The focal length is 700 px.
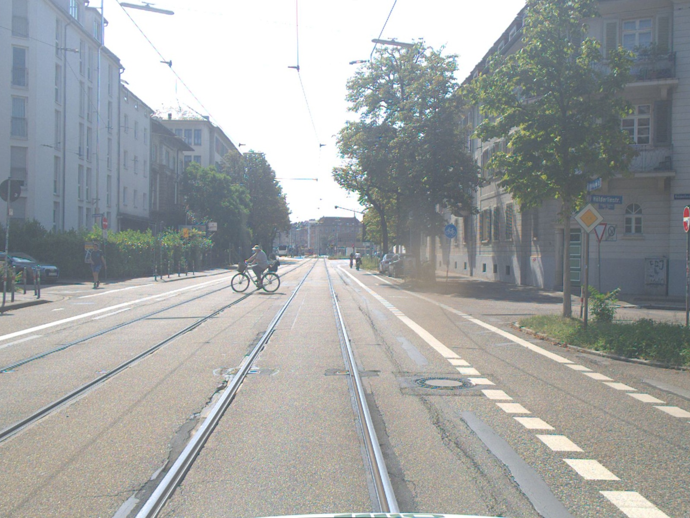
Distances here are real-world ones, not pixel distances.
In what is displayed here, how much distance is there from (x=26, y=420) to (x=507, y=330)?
10396 mm

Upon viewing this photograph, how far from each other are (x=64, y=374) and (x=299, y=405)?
343cm

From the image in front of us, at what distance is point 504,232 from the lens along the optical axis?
118 ft

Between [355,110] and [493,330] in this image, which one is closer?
[493,330]

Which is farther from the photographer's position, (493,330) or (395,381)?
(493,330)

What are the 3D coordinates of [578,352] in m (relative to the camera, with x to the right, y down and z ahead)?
(3.97, 1.51, 11.84)

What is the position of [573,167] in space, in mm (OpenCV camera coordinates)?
(5111, -1940, 15493)

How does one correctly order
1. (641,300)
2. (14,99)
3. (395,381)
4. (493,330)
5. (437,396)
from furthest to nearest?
(14,99), (641,300), (493,330), (395,381), (437,396)

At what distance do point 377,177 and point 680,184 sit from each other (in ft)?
58.9

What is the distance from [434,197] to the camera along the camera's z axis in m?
32.4

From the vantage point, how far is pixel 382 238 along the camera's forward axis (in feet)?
211

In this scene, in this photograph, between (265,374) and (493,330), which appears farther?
(493,330)

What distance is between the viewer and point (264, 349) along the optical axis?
1124 centimetres

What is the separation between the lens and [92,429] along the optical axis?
5.97 metres

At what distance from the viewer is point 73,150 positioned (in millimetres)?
45945

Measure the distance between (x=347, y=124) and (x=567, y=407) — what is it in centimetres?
3567

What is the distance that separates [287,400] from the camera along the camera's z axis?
731 centimetres

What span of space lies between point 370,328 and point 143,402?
758cm

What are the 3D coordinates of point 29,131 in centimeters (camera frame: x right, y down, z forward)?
(-1785, -687, 3964)

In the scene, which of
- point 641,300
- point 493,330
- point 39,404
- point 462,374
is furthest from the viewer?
point 641,300

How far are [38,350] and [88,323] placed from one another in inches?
160

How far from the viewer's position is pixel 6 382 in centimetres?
802

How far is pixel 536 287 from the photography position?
30569mm
